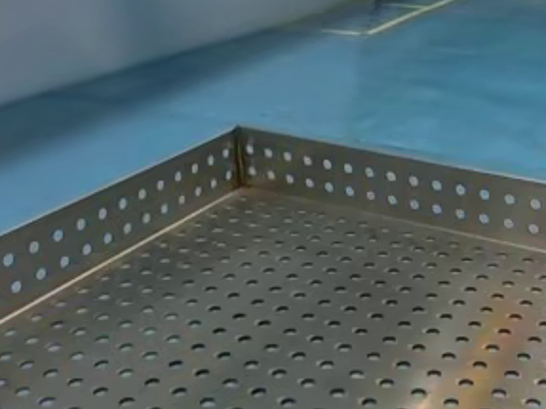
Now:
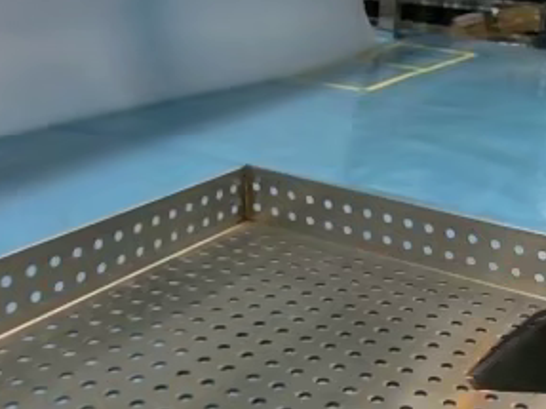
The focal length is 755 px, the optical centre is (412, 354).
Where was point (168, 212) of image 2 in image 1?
[156, 183]
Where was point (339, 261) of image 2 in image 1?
[342, 226]
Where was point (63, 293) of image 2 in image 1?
[48, 281]
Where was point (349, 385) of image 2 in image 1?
[355, 367]
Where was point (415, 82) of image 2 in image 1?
[419, 22]
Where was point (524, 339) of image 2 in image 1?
moved
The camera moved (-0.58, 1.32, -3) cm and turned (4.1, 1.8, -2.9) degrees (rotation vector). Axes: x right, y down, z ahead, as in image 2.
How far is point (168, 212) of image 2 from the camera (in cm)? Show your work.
Same point in image 1: (156, 183)
Lens distortion: small
With the camera's turn undone = (156, 183) rotated by (-4.1, -1.8, 2.9) degrees = (141, 224)
Disparity in x = 141 - 168 = -27 px
Pixels from centre = 141 - 412 = -271 px
Depth = (focal length · move right - pixels from centre · move ahead) / disparity = (755 · (-0.58) - (-271) · (-3)) / (-27) = (-437.9 - 813) / (-27) = -1250.9 / (-27) = 46.3 cm
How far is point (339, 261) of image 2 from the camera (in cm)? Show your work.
Same point in image 1: (342, 226)
Lens distortion: small
With the camera's turn undone = (342, 226) rotated by (-4.1, -1.8, 2.9) degrees = (324, 277)
Disparity in y = 277 - 261 = 16 px
Pixels from centre = 277 - 354 = -77 px
Depth = (focal length · move down - pixels from centre · move ahead) / disparity = (755 · 1.32 - (-77) · (-3)) / 16 = (996.6 - 231) / 16 = 765.6 / 16 = 47.9 cm
